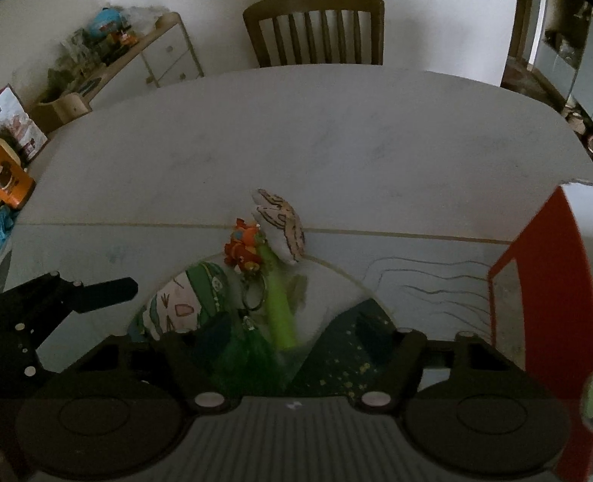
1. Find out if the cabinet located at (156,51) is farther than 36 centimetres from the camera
Yes.
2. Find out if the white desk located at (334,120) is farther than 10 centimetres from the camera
Yes.
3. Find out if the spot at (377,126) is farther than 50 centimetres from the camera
No.
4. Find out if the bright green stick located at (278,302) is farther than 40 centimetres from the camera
No.
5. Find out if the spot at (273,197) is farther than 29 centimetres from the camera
No.
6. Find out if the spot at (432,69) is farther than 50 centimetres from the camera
Yes.
